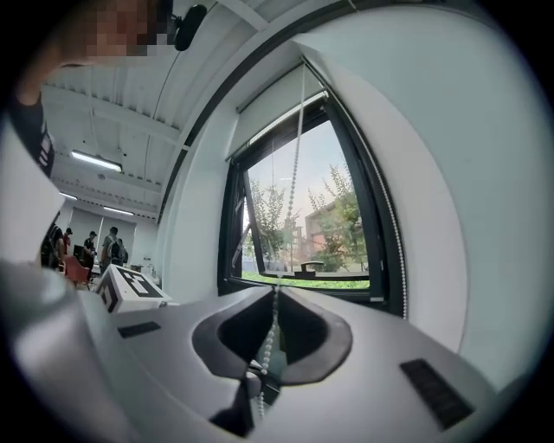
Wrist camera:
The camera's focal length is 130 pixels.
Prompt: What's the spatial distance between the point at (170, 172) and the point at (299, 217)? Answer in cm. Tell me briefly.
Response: About 272.8 cm.

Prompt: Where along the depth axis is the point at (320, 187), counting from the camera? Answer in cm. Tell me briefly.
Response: Estimated at 56.8 cm.

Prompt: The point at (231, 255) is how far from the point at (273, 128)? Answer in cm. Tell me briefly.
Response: Roughly 75.3 cm.

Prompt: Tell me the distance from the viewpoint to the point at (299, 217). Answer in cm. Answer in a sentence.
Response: It's about 63.5 cm away.

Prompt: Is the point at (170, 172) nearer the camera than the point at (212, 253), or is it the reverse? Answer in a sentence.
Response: The point at (212, 253) is nearer the lens.

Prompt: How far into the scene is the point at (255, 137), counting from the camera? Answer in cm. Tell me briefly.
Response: 73.8 cm from the camera.

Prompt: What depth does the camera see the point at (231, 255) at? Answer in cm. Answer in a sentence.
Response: I'd say 71.5 cm.

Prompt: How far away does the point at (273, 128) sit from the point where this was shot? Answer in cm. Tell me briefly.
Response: Maybe 62.2 cm.

